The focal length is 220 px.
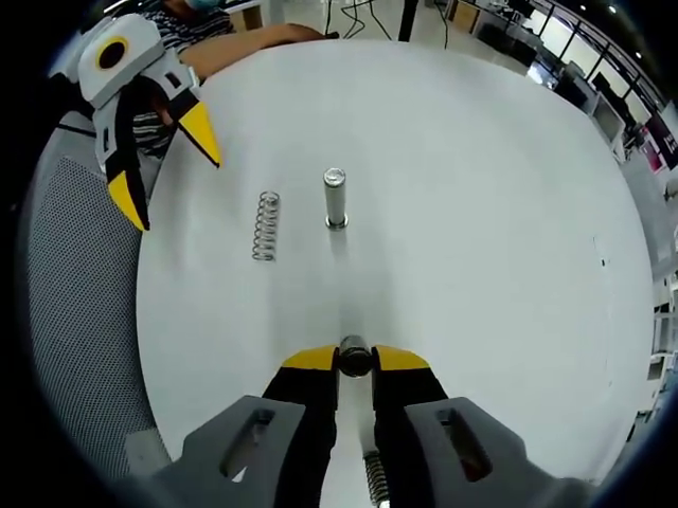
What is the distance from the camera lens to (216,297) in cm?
14.8

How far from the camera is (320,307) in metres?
0.149

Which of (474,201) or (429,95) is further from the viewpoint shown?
(429,95)

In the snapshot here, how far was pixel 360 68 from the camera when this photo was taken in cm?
24.7

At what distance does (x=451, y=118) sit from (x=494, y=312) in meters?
0.221

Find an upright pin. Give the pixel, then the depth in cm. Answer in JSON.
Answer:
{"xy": [352, 355], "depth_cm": 11.5}

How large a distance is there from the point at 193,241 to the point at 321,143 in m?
0.147

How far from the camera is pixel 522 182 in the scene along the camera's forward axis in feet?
0.629

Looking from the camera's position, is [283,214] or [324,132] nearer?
[283,214]

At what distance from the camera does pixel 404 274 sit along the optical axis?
157 mm

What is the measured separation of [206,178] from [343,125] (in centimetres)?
14.8

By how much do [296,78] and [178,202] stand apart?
220 mm

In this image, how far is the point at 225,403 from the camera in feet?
0.399

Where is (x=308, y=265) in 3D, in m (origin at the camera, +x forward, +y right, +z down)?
(0.157, -0.027, 0.010)

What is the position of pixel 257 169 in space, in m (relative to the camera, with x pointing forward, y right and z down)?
(0.183, -0.081, -0.074)

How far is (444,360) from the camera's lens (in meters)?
0.137

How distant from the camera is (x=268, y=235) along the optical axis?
0.536 ft

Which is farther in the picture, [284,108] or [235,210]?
[284,108]
